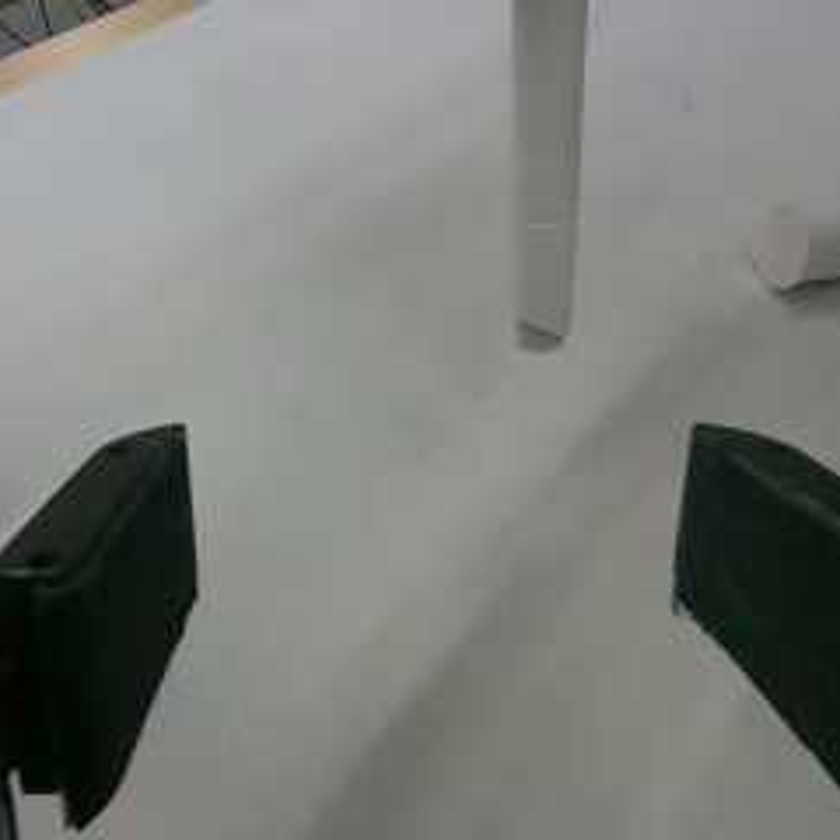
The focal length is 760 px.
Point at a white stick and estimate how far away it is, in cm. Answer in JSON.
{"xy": [537, 148], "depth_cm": 13.6}
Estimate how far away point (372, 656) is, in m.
0.16
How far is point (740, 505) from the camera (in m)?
0.09
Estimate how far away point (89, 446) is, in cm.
20.9
